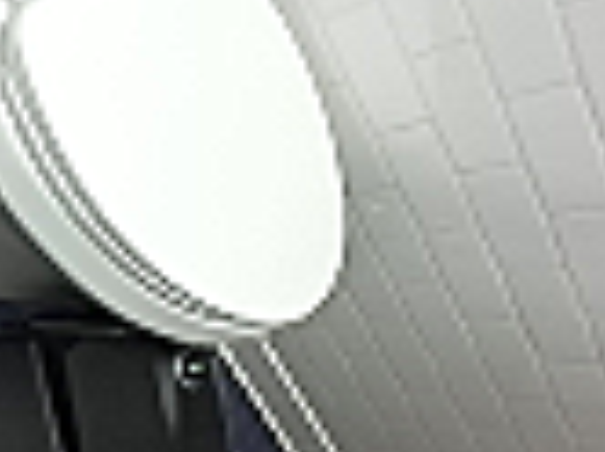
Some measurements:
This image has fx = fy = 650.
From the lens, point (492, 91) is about 29.0 in away.
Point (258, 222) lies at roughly 26.6 in from the camera.
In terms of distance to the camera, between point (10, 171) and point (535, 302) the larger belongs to point (535, 302).
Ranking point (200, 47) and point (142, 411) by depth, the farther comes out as point (142, 411).
